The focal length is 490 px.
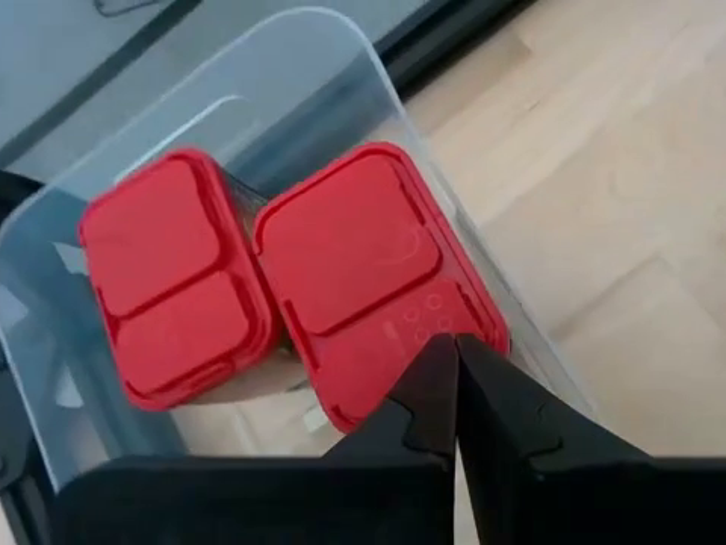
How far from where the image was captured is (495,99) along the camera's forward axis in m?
0.198

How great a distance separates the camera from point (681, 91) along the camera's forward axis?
175 mm

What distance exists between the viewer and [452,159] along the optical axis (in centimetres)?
19.9

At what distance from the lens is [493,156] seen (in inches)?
7.65

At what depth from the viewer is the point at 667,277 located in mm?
167

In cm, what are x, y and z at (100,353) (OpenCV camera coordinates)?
(-11.2, 3.5, 21.9)

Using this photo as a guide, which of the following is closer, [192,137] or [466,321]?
[466,321]

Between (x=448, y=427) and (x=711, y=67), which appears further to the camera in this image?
(x=711, y=67)

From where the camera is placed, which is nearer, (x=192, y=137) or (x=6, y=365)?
(x=192, y=137)

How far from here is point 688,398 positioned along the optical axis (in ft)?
0.523

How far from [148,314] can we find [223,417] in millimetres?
100

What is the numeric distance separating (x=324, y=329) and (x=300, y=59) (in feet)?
0.276

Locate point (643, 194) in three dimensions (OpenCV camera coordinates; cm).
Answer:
(10.5, -2.9, 17.4)

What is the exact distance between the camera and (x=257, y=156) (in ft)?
0.584

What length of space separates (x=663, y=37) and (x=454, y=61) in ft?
0.267

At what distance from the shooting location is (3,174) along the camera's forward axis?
9.43 inches

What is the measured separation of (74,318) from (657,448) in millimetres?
230

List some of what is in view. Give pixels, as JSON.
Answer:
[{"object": "clear tray", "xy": [53, 227]}]
